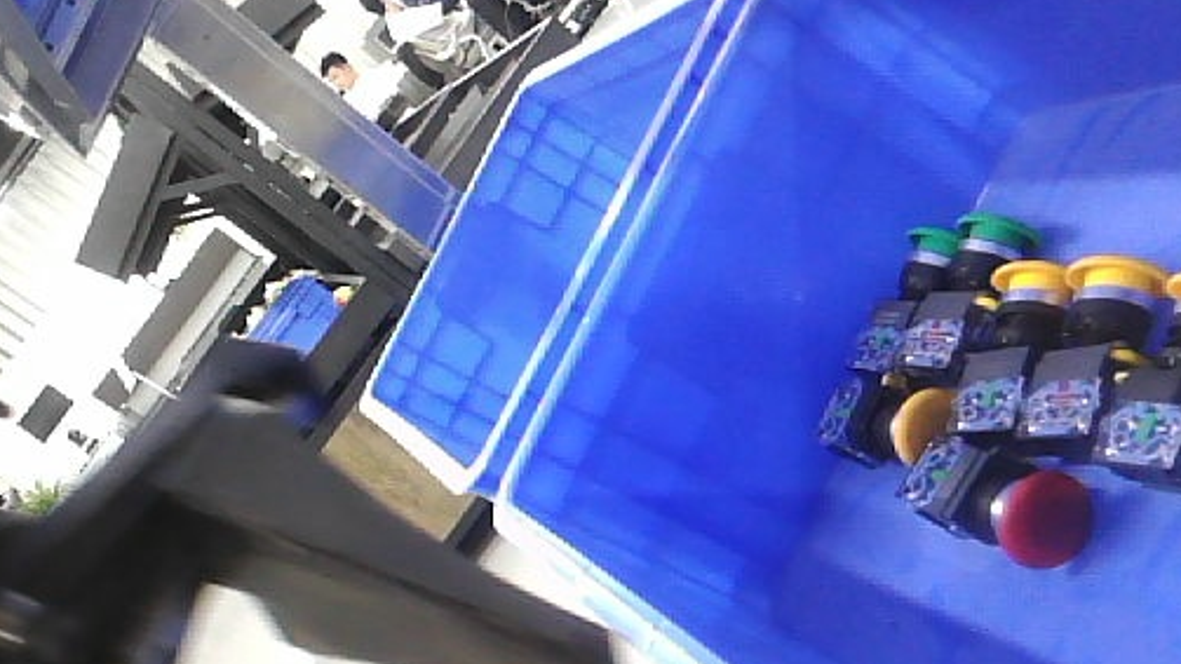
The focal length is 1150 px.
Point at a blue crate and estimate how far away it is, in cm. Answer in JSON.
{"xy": [489, 322], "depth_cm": 100.8}
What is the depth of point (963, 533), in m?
0.49
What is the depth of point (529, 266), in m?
1.00
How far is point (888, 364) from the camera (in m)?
0.56
